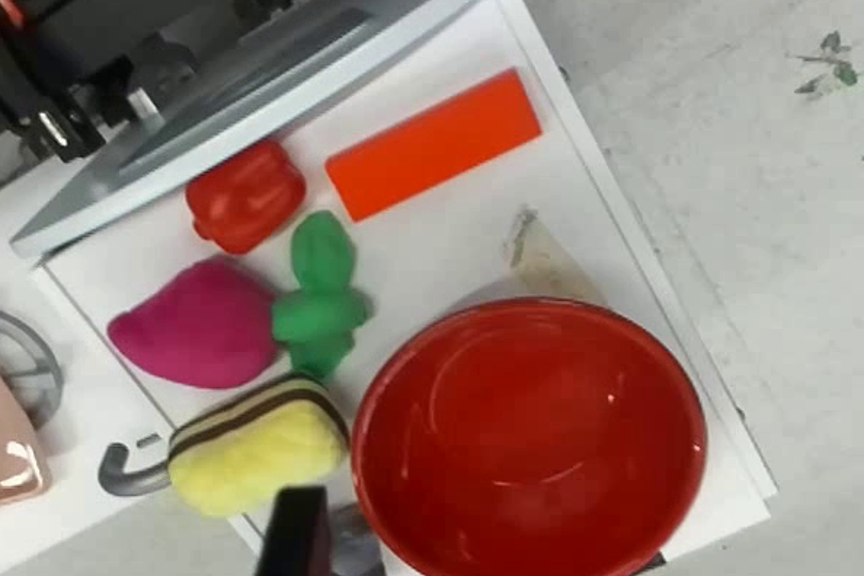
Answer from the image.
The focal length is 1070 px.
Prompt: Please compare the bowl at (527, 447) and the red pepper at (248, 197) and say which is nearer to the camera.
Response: red pepper

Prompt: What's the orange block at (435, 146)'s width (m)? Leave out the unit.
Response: 0.03

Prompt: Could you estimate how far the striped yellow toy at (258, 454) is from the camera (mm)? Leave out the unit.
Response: 486

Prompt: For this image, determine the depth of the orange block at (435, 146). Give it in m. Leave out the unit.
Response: 0.45

